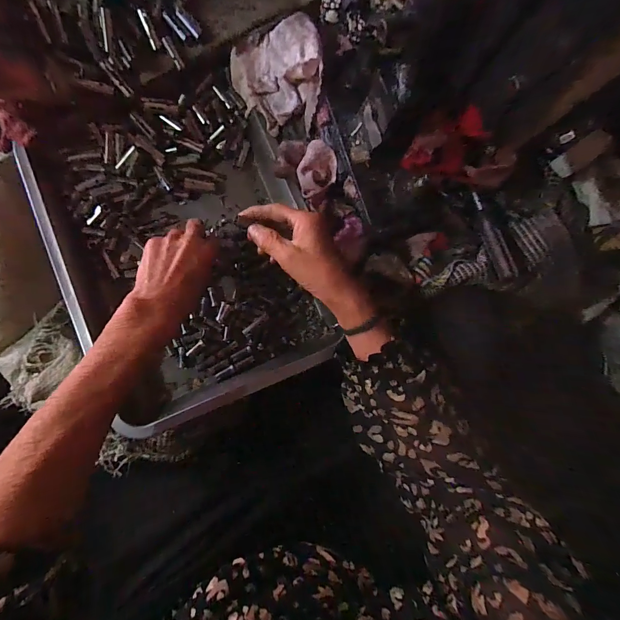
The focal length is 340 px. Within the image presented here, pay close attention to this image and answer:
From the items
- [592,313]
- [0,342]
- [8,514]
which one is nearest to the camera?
[8,514]

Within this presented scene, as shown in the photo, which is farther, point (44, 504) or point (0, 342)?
point (0, 342)

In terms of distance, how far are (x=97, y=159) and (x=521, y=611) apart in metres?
0.576

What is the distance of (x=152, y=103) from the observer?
372mm

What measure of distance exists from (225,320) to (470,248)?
0.971 feet

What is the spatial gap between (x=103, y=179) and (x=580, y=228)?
0.553 meters

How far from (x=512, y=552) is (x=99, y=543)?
401 mm

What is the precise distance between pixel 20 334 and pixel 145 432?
0.216m

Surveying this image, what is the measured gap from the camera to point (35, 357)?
1.297ft

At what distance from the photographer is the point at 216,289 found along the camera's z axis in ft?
1.368

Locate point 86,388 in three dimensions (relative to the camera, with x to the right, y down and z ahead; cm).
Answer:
(-17.4, 6.1, 25.7)

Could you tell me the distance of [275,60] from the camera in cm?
36.8

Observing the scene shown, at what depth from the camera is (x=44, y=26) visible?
1.054 feet

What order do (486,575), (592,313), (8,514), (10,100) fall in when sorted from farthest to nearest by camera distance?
(592,313) → (10,100) → (486,575) → (8,514)

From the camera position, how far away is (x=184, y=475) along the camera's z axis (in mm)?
432

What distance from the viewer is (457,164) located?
35.4 centimetres

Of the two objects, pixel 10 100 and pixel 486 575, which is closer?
pixel 486 575

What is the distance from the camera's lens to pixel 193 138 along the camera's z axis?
411 mm

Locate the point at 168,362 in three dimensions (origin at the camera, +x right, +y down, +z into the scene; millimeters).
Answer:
(-165, 61, 390)

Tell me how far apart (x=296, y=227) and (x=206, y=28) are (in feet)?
0.863

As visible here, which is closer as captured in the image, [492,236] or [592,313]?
[492,236]

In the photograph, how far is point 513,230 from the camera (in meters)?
0.400

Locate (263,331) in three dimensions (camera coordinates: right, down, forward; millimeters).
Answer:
(-58, 25, 416)
